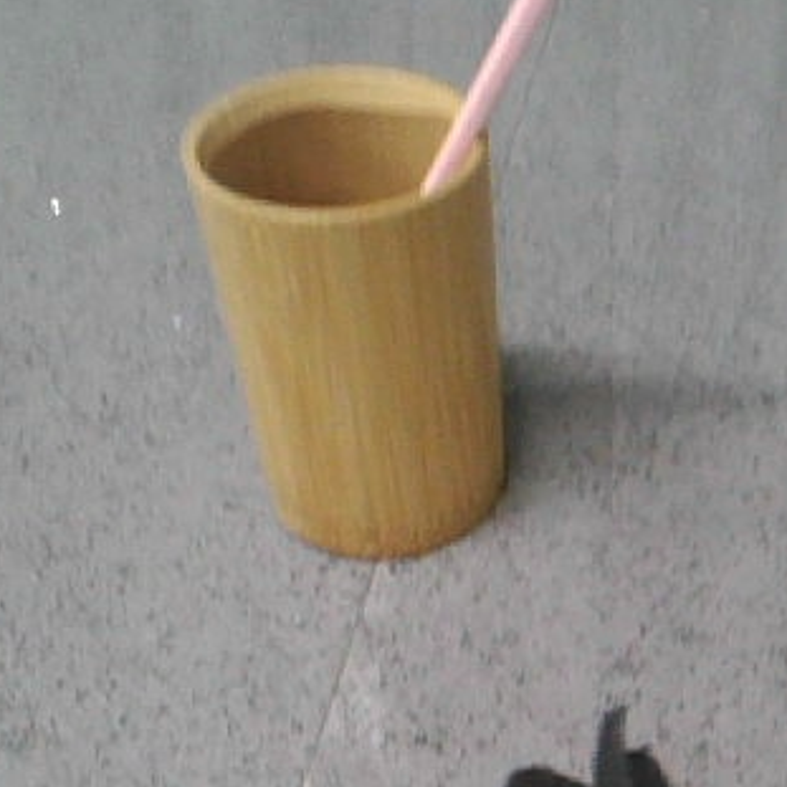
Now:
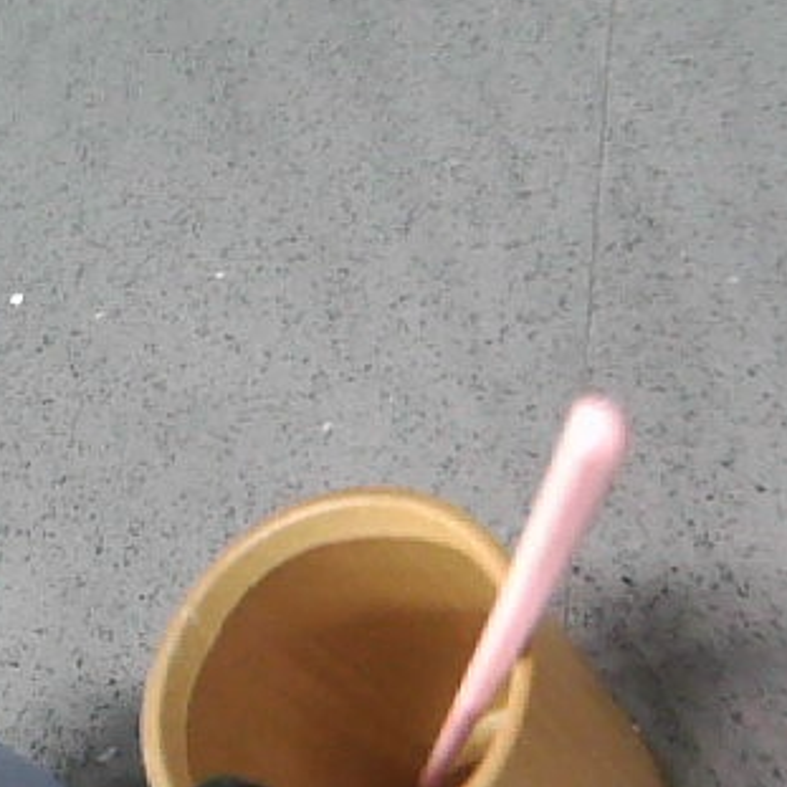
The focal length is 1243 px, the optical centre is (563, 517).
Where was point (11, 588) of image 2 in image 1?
out of view
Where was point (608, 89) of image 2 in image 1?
[531, 82]
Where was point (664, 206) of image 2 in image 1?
[563, 148]
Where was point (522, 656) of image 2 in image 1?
[478, 131]
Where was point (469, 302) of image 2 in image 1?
hidden
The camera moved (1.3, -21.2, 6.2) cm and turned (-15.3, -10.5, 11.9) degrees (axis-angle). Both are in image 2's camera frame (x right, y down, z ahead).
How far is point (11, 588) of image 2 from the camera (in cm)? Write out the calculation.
Match in image 1: out of view, so can't triangulate
Depth ≈ 45.4 cm
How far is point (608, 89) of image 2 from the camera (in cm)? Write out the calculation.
Match in image 1: (531, 82)
Lens distortion: small
Without the rotation = (531, 82) rotated by (15.3, 10.5, -11.9) degrees = (631, -348)
Shift in y = -348 − 89 = -437 px
Pixels from centre = -348 − 517 = -865 px
Depth = (focal length × move down − pixels from centre × move ahead) ÷ shift = (1243 × (-21.2) − (-865) × 6.2) ÷ (-437) = (-26351.6 − (-5363)) ÷ (-437) = -20988.6 ÷ (-437) = 48.0 cm
